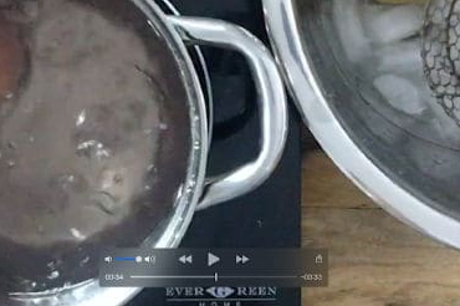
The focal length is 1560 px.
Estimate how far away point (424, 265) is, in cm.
82.9
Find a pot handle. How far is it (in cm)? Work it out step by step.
Location: (264, 103)
Opposite edges: (231, 24), (256, 185)
Size in pixels = √((256 - 231)² + (185 - 24)²) = 163 px
Actual size ≈ 8.2 cm
Depth = focal length × actual size / size in pixels = 1560 × 8.2 / 163 = 78.5 cm
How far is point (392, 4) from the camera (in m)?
0.833
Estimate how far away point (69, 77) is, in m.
0.800
